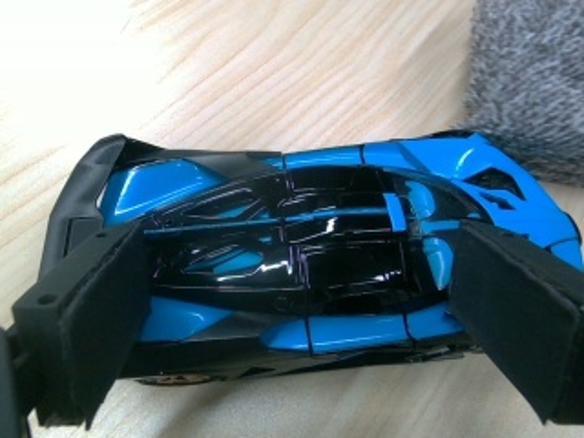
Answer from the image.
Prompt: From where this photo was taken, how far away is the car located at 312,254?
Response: 9.1 cm.

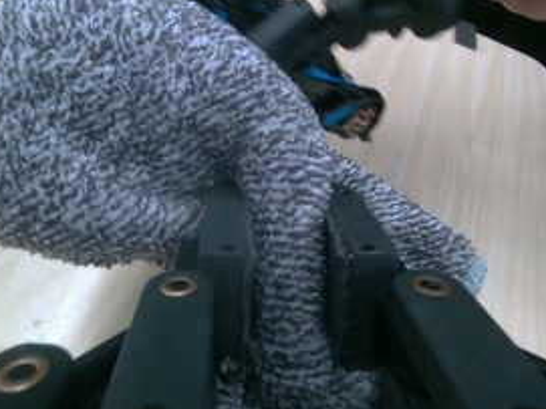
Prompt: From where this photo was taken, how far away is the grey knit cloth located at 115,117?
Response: 8.8 cm.

